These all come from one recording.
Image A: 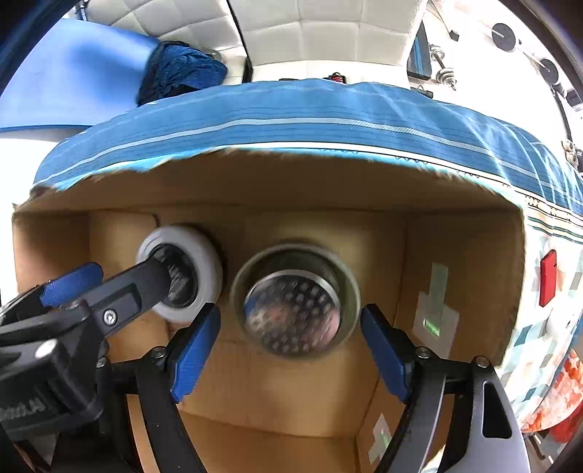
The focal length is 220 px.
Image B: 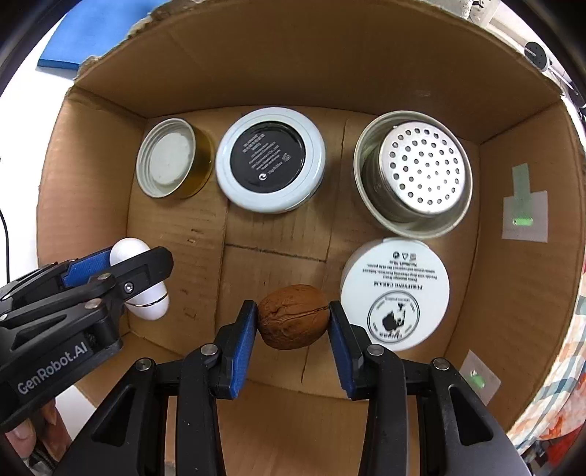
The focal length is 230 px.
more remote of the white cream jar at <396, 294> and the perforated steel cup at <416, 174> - the white cream jar
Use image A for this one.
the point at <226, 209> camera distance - 0.16 meters
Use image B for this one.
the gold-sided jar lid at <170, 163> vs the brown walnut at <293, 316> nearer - the brown walnut
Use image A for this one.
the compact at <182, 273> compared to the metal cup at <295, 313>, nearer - the metal cup
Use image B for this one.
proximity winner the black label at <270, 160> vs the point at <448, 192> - the point at <448, 192>
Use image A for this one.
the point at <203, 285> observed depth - 0.14 meters
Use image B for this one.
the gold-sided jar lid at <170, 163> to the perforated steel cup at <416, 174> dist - 0.16 meters
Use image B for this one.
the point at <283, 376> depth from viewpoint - 0.17 meters
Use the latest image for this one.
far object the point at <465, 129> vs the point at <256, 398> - the point at <256, 398>
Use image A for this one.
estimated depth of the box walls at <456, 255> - 0.09 meters
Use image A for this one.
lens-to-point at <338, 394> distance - 0.17 meters
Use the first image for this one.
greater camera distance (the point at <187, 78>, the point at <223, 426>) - the point at <187, 78>
